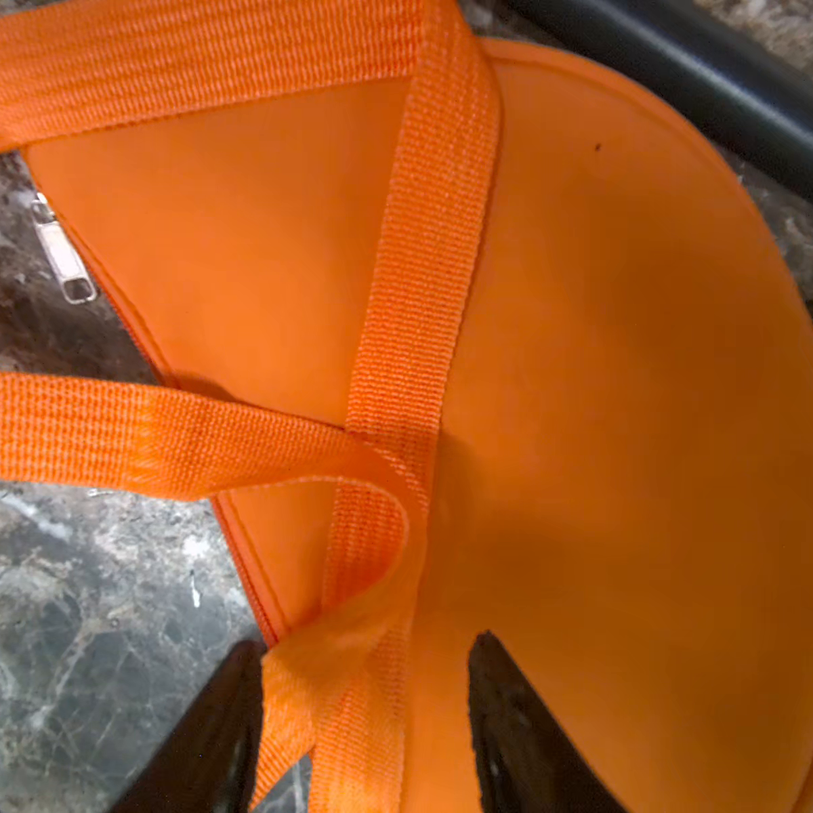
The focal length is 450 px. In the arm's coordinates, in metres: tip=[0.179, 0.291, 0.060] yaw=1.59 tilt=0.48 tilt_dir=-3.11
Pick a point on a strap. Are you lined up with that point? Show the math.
Strap: pixel (34, 416)
Where the gripper would land: (368, 612)
Gap right in the picture ≈ -0.075 m
Gap up in the picture ≈ 0.048 m
Picture right, in the arm's axes = (cos(yaw), sin(yaw)) = (cos(1.59), sin(1.59)) = (-0.019, 1.000)
Picture up, in the arm's axes = (-sin(yaw), cos(yaw)) = (-1.000, -0.019)
Move = gap right × picture right + gap up × picture up = -0.075 × (-0.019, 1.000) + 0.048 × (-1.000, -0.019) = (-0.047, -0.076) m
Goal = tip + move = (0.179, 0.291) + (-0.047, -0.076) = (0.132, 0.215) m
Length of the move = √((-0.047)² + (-0.076)²) = 0.089 m
Lined up (within 0.02 m)? 0.089 ≥ 0.02, so no
